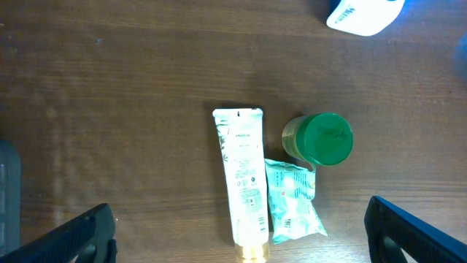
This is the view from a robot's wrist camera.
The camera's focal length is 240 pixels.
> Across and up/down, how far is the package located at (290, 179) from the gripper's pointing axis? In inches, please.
right by 3.1 in; down by 5.3 in
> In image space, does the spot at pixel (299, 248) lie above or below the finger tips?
below
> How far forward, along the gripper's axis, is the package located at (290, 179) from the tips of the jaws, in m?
0.199 m
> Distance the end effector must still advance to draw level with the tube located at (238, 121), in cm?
24.2 cm
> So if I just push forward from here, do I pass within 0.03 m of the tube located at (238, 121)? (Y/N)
N
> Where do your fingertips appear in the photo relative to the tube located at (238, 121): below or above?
below
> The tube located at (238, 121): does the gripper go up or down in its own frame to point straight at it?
down
